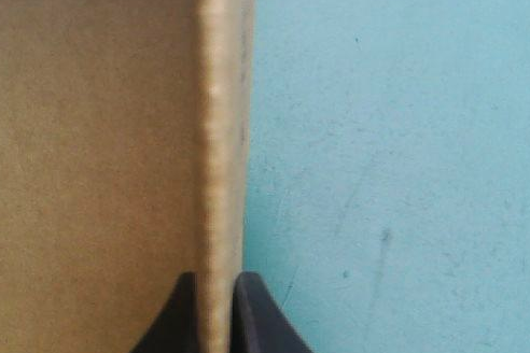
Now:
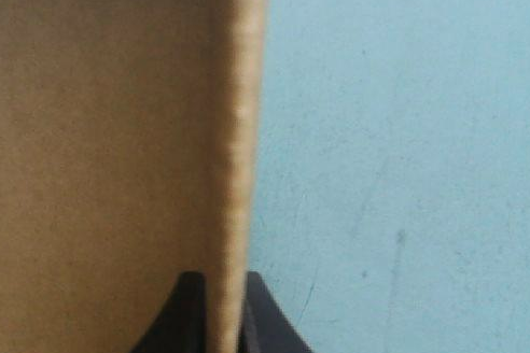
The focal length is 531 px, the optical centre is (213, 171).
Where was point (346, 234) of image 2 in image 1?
[328, 232]
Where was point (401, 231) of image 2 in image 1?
[386, 230]
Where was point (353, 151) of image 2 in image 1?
[340, 145]
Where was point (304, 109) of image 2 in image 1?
[290, 101]
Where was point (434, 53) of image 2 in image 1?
[432, 40]
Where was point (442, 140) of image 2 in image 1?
[436, 134]
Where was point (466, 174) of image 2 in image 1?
[461, 171]
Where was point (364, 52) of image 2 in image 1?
[356, 40]
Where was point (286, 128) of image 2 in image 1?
[270, 121]
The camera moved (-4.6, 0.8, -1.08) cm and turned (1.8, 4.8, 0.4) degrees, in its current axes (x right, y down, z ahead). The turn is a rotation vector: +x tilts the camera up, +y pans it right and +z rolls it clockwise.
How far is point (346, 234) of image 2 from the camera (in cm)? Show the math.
In image 1: (328, 232)
Lens distortion: small
With the camera's turn undone = (328, 232) rotated by (-1.8, -4.8, -0.4) degrees = (283, 247)
Disparity in x = 283 - 346 = -63 px
Pixels from centre = 283 - 213 = 70 px
Depth = (focal length · move right - pixels from centre · move ahead) / disparity = (531 · (-4.6) - 70 · (-1.08)) / (-63) = (-2442.6 - (-75.6)) / (-63) = -2367 / (-63) = 37.6 cm
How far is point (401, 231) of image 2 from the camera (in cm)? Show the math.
In image 1: (386, 230)
Lens distortion: small
With the camera's turn undone = (386, 230) rotated by (-1.8, -4.8, -0.4) degrees = (339, 244)
Disparity in x = 339 - 401 = -62 px
Pixels from centre = 339 - 213 = 126 px
Depth = (focal length · move right - pixels from centre · move ahead) / disparity = (531 · (-4.6) - 126 · (-1.08)) / (-62) = (-2442.6 - (-136.08)) / (-62) = -2306.52 / (-62) = 37.2 cm
